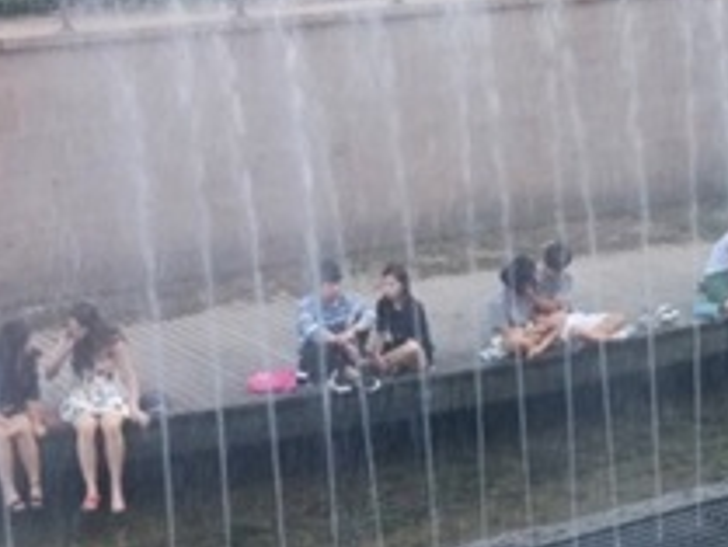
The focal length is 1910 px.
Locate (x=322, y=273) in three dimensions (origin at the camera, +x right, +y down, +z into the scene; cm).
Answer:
(-24, 0, 1161)

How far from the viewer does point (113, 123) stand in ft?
49.0

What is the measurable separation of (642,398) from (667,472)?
1252 mm

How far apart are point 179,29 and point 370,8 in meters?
1.74

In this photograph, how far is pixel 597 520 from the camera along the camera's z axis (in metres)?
9.63

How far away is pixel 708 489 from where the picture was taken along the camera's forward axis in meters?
9.85

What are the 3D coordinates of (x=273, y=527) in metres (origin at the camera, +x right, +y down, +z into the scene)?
(-0.47, 1.35, 10.35)

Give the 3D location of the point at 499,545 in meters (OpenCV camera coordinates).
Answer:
(0.66, 1.33, 9.34)

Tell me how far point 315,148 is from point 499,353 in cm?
434

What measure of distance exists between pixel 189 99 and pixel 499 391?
4716 millimetres

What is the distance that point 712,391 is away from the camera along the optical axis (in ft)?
39.6

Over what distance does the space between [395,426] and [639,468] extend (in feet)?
5.06

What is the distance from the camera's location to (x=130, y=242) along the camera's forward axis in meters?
15.1

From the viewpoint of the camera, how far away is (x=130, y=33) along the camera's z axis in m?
14.9

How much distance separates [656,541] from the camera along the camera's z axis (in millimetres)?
9285

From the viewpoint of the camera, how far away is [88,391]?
35.1 ft

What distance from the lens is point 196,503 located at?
10.7m

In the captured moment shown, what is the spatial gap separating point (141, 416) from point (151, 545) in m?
0.85
